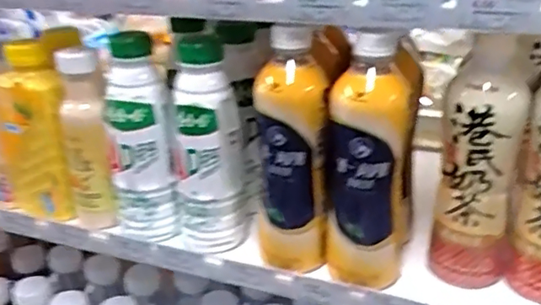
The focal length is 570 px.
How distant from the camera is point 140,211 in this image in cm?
55.2

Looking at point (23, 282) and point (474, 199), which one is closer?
point (474, 199)

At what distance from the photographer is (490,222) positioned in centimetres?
46.7

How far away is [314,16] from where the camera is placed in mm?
420

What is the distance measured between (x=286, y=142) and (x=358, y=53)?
0.092 metres

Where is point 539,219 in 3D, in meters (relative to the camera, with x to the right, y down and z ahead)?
(0.210, 0.052, 0.448)

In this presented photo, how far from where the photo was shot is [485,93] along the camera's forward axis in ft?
1.428

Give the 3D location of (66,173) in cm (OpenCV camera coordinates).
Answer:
(-20.7, 2.2, 58.1)

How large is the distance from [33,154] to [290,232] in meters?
0.283

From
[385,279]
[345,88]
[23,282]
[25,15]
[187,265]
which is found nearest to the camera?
[345,88]

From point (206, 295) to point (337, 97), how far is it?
32.4cm

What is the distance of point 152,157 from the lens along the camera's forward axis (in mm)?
531

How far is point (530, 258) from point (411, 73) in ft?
0.587

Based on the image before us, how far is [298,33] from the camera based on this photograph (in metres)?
0.434

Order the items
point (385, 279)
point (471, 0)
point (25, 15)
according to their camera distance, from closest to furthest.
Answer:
1. point (471, 0)
2. point (385, 279)
3. point (25, 15)

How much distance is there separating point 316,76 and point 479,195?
0.529 ft

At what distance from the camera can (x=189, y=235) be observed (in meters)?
0.550

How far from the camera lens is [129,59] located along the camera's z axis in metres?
0.495

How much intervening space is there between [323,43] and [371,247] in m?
0.187

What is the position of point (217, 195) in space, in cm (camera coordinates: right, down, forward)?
(-4.8, 3.9, 52.1)

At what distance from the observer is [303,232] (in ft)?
1.632

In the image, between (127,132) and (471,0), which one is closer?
(471,0)

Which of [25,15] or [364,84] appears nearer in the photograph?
[364,84]
